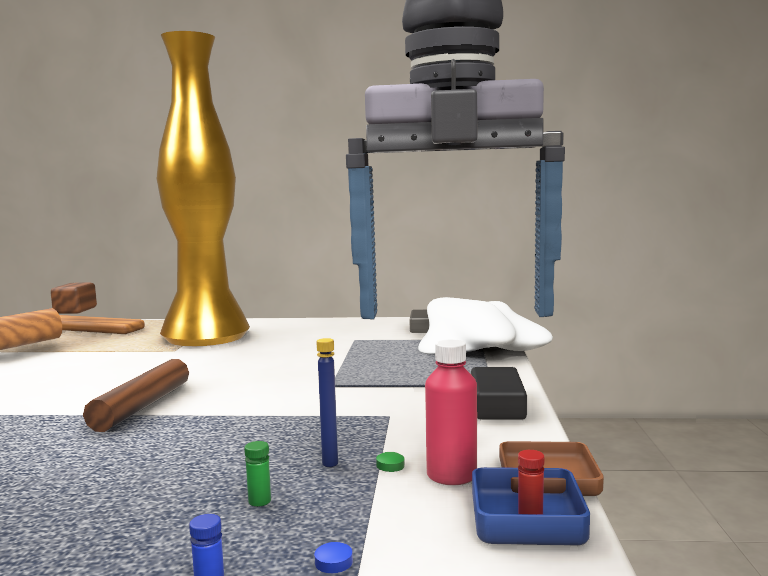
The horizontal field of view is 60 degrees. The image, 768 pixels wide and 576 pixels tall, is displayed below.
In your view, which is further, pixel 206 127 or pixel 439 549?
pixel 206 127

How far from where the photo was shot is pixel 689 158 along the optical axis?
256.7cm

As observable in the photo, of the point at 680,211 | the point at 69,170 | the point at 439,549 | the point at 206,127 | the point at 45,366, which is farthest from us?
the point at 69,170

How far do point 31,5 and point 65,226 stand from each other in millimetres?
887

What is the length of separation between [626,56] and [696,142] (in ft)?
1.395

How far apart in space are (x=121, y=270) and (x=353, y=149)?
256.1 centimetres

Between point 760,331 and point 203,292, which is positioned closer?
point 203,292

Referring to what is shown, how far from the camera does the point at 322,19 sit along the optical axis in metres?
2.592

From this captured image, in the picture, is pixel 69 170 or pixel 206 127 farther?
pixel 69 170

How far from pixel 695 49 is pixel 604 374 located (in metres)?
1.298

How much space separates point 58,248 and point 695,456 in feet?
8.675

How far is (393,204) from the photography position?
2686mm

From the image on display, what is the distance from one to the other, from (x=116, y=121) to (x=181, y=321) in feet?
6.162

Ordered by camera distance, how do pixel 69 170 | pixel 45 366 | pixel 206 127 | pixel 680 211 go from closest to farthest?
pixel 45 366 < pixel 206 127 < pixel 680 211 < pixel 69 170

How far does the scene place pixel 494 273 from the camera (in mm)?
2699

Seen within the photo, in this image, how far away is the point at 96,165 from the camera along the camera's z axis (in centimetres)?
275.8

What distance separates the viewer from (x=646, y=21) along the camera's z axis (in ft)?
8.201

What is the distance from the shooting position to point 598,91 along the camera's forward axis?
100.53 inches

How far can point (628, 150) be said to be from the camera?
2.580m

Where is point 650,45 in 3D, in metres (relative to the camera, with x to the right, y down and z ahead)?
(1.005, -0.914, 2.512)

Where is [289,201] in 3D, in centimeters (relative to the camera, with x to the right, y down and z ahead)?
(-38.5, -35.3, 271.8)

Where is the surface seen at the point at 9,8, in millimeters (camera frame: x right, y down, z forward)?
(-1507, -1125, 2681)

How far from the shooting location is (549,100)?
257.3 centimetres
